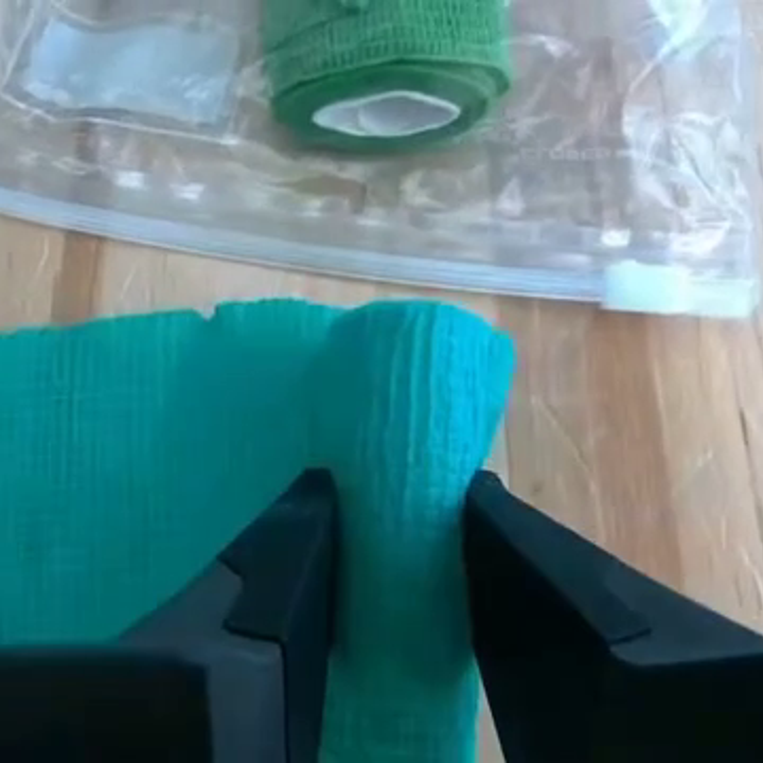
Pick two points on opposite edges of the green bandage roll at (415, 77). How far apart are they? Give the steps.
True span ≈ 4.5 cm
Opposite edges: (268, 77), (509, 77)
Span in the image = 509 - 268 = 241 px
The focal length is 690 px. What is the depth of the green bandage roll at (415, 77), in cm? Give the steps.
Distance from the camera = focal length * true span / span in the image = 690 * 4.5 / 241 = 12.9 cm
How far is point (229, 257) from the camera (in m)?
0.123
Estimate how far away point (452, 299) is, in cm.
12.2
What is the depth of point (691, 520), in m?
0.112
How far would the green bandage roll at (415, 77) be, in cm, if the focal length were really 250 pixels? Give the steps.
Distance from the camera = focal length * true span / span in the image = 250 * 4.5 / 241 = 4.7 cm
